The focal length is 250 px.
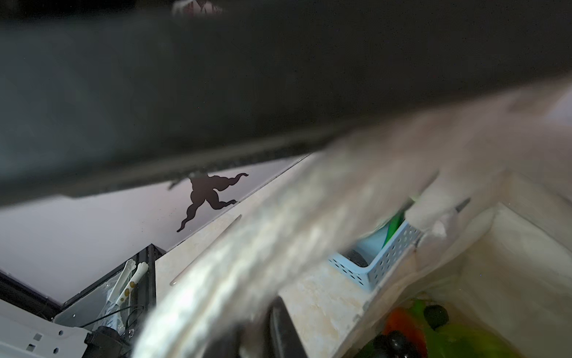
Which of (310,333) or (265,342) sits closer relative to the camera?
(265,342)

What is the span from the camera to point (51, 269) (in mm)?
556

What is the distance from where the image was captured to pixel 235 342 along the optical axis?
73 millimetres

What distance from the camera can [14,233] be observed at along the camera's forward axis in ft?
1.587

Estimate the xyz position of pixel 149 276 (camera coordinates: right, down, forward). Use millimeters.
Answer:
(-334, 220, 563)

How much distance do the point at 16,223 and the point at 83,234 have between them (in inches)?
5.14

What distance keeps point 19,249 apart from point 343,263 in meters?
0.718

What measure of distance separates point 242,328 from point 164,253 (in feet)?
2.288

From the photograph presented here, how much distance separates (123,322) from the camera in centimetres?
48.4

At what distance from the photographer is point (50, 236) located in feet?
1.715

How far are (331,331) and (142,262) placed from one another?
492 millimetres

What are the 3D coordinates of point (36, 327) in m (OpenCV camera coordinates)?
(-0.302, 0.169, 0.264)

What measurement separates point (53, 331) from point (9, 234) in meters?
0.392

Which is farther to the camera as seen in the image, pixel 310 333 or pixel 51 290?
pixel 51 290

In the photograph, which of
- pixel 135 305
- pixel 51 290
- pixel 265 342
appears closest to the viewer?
pixel 265 342

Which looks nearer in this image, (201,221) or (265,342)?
(265,342)

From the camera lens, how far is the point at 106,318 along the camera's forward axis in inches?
20.20

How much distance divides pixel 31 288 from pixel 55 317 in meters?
0.094

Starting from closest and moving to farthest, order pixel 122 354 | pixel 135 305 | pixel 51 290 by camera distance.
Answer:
pixel 122 354
pixel 135 305
pixel 51 290

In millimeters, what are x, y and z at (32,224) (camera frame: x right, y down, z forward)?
(-583, 100, 493)

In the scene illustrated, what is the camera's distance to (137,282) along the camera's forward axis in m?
0.558

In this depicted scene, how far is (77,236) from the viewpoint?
0.552 metres

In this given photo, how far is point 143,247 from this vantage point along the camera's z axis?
64.8cm
